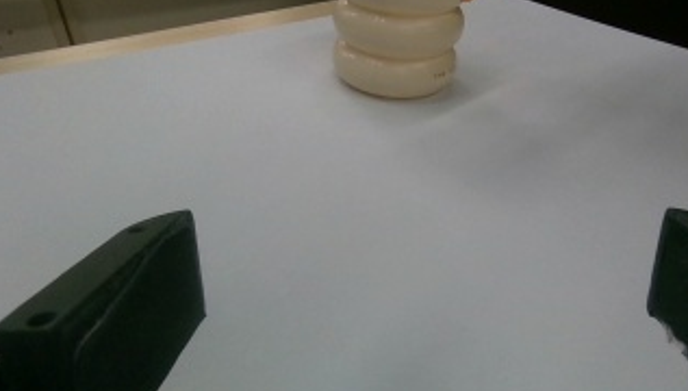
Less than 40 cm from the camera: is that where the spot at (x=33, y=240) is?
yes
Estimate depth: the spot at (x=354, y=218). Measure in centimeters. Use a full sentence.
Seen from the camera, the spot at (x=354, y=218) lies at a depth of 25.7 cm.
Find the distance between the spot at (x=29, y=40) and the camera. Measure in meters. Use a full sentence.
Measured from the camera, the spot at (x=29, y=40) is 1.293 m away.
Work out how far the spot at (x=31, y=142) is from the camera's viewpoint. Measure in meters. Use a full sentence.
The estimated depth of the spot at (x=31, y=142) from the camera is 0.304 m.
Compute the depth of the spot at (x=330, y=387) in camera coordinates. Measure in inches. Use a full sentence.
The spot at (x=330, y=387) lies at roughly 7.0 in from the camera.
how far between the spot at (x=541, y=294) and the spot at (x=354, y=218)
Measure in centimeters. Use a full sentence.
The vector from the spot at (x=541, y=294) to the spot at (x=354, y=218) has a length of 10.2 cm.
